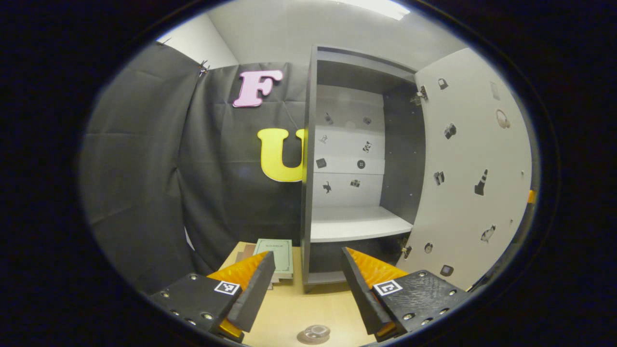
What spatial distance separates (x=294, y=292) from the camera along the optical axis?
478 mm

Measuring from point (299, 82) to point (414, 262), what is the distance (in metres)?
1.21

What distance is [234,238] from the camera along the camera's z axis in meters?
0.84

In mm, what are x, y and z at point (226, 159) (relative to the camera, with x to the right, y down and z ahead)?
(-461, -103, 784)

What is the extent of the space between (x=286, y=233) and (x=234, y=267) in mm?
827

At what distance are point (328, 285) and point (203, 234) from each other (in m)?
0.85

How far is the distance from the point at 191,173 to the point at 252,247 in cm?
61.5

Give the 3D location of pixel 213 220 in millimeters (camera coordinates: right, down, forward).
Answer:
(-587, 314, 800)

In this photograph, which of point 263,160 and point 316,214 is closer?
point 316,214

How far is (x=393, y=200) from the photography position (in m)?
0.59

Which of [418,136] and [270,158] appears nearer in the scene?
[418,136]

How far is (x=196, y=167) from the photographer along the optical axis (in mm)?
752

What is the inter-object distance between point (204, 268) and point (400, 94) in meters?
1.73

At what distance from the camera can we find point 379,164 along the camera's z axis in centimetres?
68.3

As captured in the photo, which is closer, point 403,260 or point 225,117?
point 403,260

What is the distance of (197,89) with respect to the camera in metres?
0.71

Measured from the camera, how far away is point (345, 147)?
664mm

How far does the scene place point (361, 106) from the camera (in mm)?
647

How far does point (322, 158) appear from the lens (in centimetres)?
66.1

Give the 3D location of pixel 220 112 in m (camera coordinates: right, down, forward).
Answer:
(-0.538, -0.445, 0.761)

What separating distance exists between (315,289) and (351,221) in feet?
1.29
